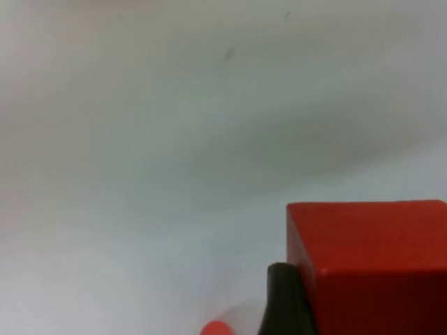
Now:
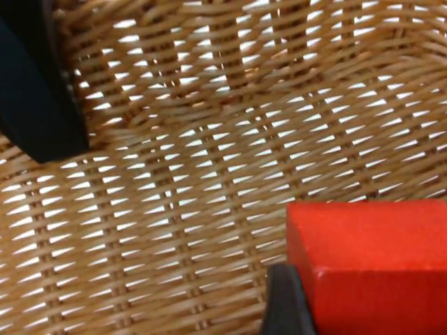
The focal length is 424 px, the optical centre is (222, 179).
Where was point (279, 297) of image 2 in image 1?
on the gripper
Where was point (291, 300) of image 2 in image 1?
on the gripper
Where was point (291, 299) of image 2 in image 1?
on the gripper
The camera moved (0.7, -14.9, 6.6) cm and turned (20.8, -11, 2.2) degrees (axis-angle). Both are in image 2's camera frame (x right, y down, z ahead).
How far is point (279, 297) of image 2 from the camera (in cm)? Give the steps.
Match in image 1: it moves with the camera, so can't triangulate
Depth ≈ 9.3 cm
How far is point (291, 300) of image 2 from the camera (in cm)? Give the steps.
Match in image 1: it moves with the camera, so can't triangulate
Depth ≈ 9.2 cm
